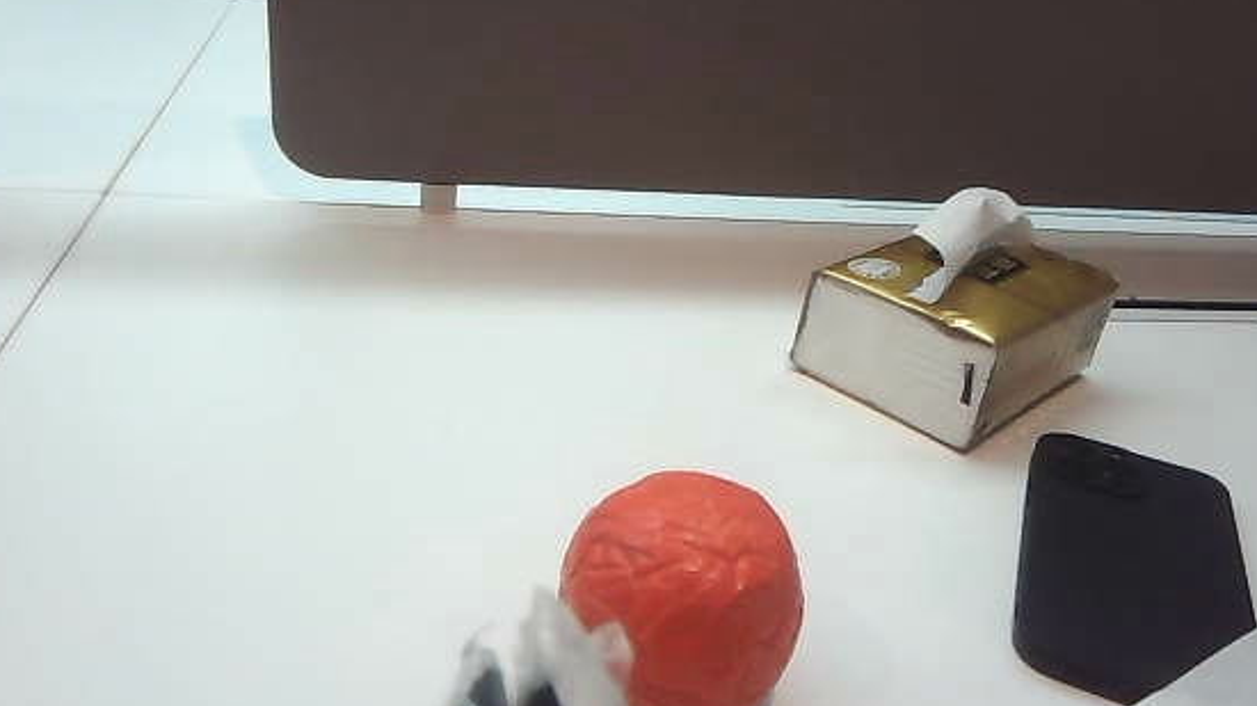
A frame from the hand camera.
> A crop window starts centred on the image; to bring it closer to the box at [961, 364], should it slide left or right?
Right.
> To bring the box at [961, 364] to the middle of the view, should the viewport pan right or left?
Right.
